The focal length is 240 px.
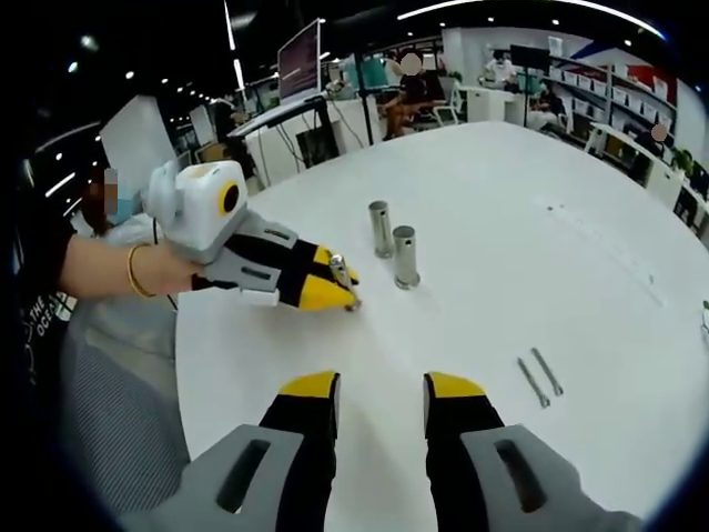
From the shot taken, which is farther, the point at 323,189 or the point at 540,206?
the point at 323,189

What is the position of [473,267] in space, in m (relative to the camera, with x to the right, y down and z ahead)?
(0.129, 0.001, 0.234)

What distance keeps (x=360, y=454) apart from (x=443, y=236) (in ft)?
0.834

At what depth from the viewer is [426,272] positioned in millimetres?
244

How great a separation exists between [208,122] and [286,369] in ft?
17.301

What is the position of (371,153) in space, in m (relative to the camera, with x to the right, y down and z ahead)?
(0.039, -0.283, 0.545)

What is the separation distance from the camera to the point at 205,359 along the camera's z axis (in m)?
0.219

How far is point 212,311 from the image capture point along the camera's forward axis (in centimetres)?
27.2

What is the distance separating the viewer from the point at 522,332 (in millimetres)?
167

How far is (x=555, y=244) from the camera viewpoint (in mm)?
224

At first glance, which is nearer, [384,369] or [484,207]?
[384,369]

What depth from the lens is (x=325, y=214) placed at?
0.370 m

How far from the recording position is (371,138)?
172.3 cm

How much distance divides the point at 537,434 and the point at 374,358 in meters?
0.158

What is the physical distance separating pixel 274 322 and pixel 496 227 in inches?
11.78

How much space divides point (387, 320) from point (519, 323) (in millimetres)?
127

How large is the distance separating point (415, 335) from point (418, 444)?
0.095 metres

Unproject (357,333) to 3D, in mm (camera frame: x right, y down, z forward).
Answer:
(3, 62, 210)

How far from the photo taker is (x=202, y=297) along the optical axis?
11.74 inches

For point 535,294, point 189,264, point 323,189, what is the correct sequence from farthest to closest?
point 323,189, point 535,294, point 189,264

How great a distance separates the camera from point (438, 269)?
0.243 m

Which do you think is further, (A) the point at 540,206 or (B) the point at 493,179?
(B) the point at 493,179

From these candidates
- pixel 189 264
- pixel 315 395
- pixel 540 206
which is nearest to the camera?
pixel 315 395
